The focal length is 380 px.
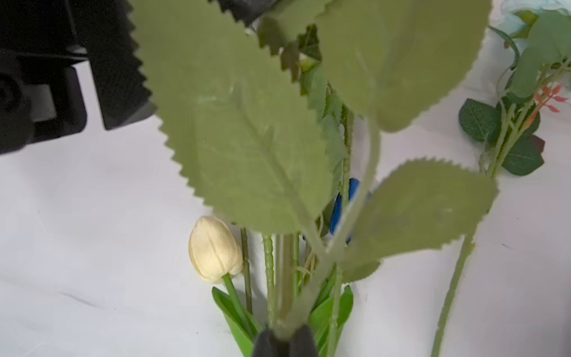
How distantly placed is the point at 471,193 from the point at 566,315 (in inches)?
10.20

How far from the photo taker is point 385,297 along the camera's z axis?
0.927ft

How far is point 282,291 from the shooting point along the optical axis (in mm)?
92

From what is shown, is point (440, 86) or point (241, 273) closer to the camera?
point (440, 86)

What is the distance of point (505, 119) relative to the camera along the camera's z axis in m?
0.303

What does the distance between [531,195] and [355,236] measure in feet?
0.926

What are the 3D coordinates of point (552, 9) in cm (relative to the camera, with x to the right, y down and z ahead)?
(20.8, -12.3, 29.1)

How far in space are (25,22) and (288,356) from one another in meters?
0.097

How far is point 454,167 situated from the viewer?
0.089 metres

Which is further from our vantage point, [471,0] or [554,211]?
[554,211]

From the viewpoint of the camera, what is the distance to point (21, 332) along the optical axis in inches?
10.82

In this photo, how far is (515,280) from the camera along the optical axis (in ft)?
0.941

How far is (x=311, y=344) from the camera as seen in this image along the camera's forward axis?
9.1 centimetres

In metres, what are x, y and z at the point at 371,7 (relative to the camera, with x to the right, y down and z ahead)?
(0.017, -0.032, 0.073)

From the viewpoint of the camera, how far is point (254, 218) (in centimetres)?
7.6

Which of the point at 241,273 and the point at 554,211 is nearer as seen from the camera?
the point at 241,273

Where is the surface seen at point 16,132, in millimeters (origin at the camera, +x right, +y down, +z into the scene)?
(-54, -9, 74)

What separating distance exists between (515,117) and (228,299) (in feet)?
0.852

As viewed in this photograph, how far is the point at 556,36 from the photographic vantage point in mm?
289

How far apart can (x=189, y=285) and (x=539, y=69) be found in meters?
0.307

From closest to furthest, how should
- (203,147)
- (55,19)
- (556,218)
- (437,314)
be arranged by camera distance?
(203,147)
(55,19)
(437,314)
(556,218)

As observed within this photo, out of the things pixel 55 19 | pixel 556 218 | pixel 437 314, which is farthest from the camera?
pixel 556 218

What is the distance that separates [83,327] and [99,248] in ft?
0.169
